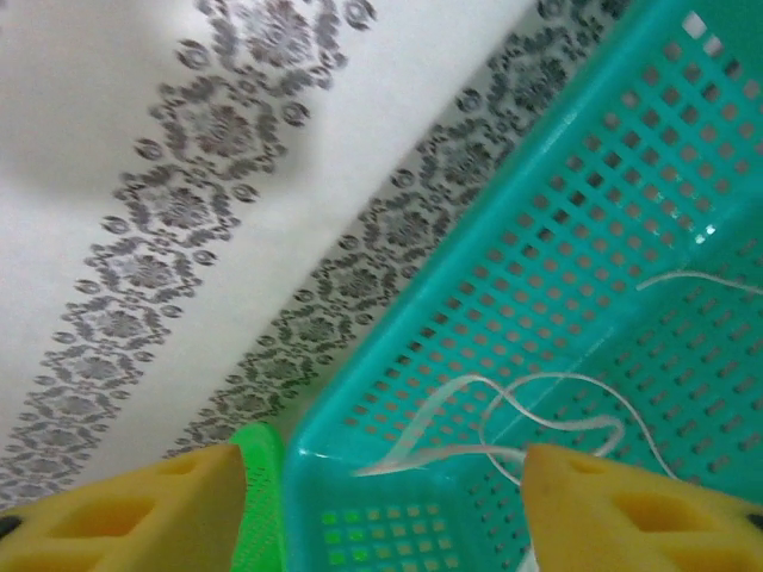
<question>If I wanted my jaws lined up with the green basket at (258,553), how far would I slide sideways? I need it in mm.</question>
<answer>113 mm left</answer>
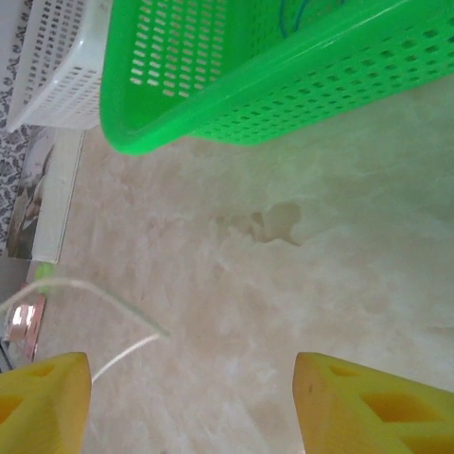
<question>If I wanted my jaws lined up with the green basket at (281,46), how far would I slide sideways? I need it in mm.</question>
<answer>30 mm right</answer>
